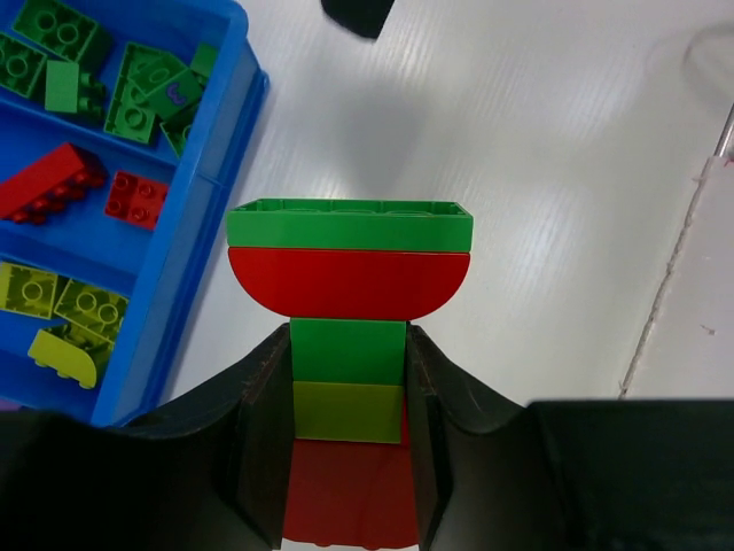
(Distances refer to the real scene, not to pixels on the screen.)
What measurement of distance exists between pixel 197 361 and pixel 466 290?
0.20 metres

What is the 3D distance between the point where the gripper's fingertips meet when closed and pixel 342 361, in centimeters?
2.4

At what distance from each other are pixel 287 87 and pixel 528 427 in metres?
0.32

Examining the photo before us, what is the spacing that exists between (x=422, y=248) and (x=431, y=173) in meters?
0.22

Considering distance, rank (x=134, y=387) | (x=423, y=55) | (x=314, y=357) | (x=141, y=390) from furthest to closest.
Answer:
1. (x=423, y=55)
2. (x=141, y=390)
3. (x=134, y=387)
4. (x=314, y=357)

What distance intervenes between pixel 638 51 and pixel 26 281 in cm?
45.7

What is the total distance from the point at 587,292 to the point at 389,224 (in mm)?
265

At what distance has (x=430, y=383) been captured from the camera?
0.09 meters

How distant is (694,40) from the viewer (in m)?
0.32

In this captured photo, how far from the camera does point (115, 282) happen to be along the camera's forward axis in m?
0.28

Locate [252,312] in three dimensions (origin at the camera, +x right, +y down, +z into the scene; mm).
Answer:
(-85, 26, 323)

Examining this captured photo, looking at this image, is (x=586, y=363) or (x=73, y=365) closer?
(x=73, y=365)

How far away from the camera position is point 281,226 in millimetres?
116

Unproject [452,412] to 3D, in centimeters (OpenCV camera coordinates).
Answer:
(1.3, 2.2, 7.3)

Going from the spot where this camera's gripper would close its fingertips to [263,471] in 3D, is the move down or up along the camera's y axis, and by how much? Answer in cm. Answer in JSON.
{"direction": "down", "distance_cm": 2.1}

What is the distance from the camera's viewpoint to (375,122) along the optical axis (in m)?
0.32

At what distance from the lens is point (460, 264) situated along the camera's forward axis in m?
0.12

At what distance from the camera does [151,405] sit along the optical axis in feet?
1.02

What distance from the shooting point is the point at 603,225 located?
326 mm

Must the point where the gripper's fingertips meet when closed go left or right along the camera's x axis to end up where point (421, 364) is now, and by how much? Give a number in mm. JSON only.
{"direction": "right", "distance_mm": 18}

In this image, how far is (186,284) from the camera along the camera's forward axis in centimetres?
30.2

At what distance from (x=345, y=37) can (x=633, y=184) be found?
234 millimetres

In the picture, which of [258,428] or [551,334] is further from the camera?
[551,334]

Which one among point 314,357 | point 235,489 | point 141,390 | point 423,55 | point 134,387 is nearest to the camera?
point 235,489

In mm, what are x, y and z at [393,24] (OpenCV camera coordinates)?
(16, -179, 319)

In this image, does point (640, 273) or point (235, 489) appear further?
point (640, 273)

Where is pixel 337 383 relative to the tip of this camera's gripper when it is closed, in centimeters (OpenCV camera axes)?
(-0.3, 1.2, -2.2)
